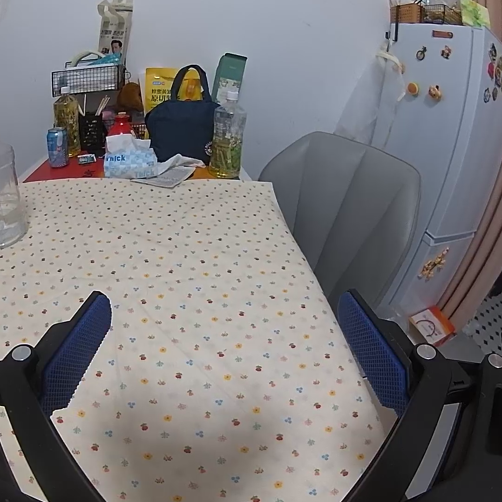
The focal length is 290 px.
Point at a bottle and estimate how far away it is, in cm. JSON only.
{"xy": [229, 119], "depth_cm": 71.0}
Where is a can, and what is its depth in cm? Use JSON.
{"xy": [58, 134], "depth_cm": 70.5}
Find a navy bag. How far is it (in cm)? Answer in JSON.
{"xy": [180, 125], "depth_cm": 77.5}
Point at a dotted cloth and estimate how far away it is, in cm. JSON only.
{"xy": [221, 388], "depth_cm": 26.2}
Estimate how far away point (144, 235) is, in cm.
49.6
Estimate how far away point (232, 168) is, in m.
0.775
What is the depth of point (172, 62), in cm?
97.9
